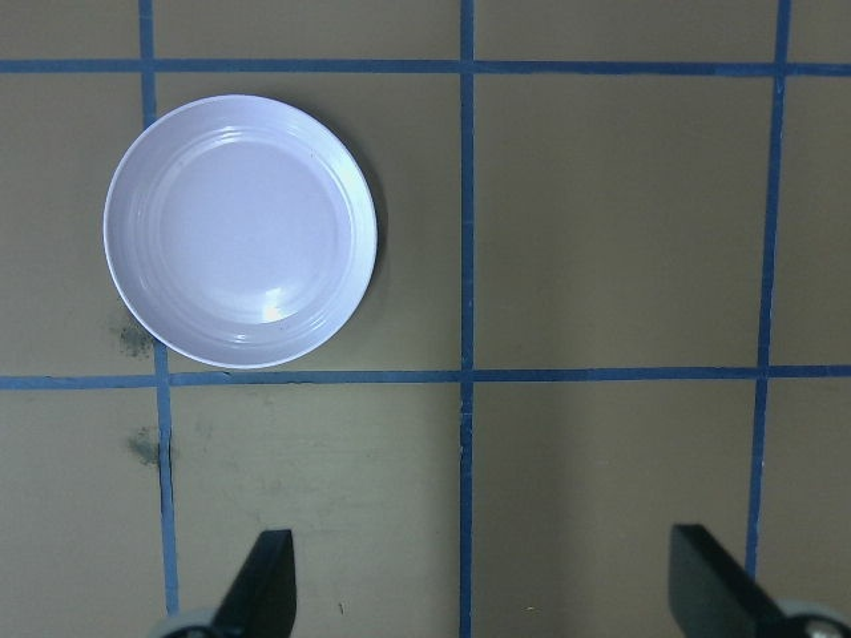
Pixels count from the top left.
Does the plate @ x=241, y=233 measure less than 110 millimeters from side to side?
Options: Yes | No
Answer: No
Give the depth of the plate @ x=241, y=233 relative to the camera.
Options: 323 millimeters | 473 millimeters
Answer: 473 millimeters
